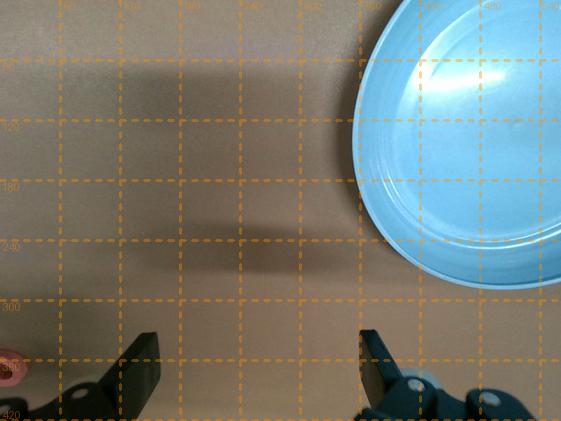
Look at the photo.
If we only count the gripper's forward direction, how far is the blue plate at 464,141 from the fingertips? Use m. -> 0.046 m
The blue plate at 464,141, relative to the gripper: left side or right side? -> right
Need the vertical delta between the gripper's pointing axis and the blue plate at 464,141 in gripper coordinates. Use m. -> 0.097 m up
